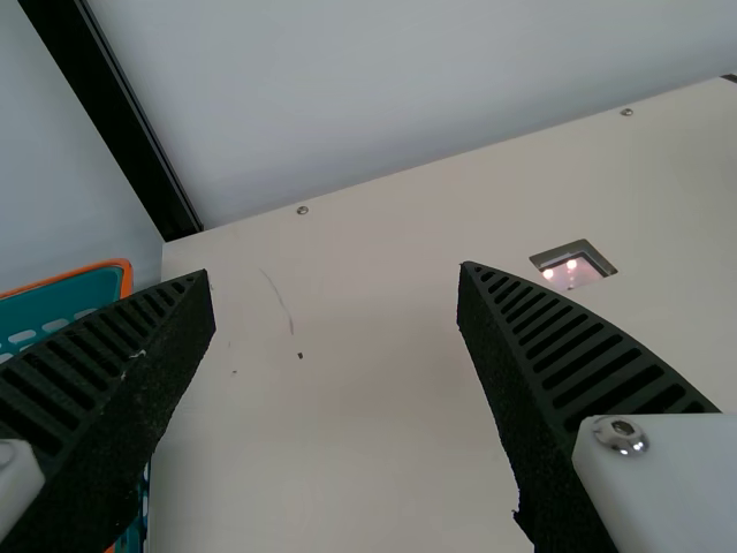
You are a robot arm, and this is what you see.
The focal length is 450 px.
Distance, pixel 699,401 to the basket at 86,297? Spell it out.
Fifty centimetres
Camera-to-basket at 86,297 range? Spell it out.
Forty-four centimetres
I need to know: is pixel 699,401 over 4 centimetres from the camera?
Yep
